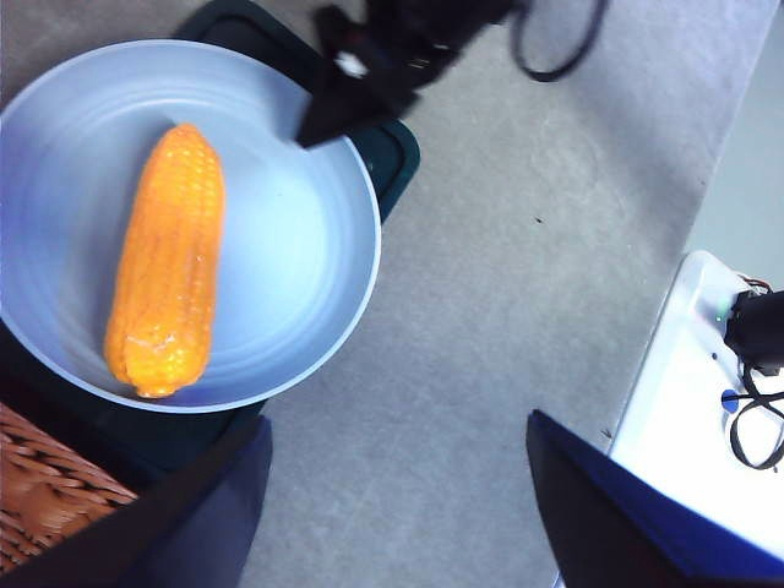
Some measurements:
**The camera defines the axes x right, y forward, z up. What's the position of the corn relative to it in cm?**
-10.9, 25.3, -1.7

